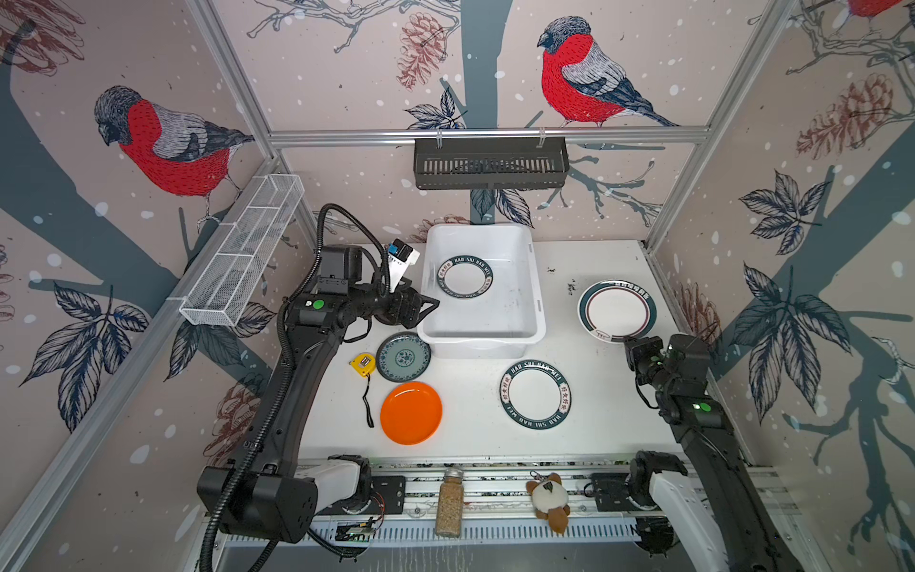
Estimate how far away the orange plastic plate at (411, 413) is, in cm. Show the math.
Real size ≈ 15.8 cm
Opposite edges: (379, 413), (443, 413)
Size in the image = 443 − 379 = 64 px
Focal length ≈ 350 px
Depth = focal length × real size ÷ size in the image = 350 × 15.8 ÷ 64 = 86.4 cm
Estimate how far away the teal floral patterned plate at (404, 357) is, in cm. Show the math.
Real size ≈ 15.0 cm
Opposite edges: (376, 357), (431, 357)
Size in the image = 431 − 376 = 55 px
Depth = focal length × real size ÷ size in the image = 350 × 15.0 ÷ 55 = 95.5 cm
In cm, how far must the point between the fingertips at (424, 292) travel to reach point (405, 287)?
5.0
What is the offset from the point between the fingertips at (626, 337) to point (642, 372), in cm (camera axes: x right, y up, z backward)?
-1.9, -5.2, 11.2
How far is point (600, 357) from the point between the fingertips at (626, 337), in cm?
15.7
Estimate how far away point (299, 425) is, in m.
0.438
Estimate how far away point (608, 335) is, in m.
0.835
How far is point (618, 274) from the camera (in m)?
1.153
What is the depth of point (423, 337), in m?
0.844
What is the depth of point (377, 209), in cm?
117.6
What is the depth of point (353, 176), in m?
1.068
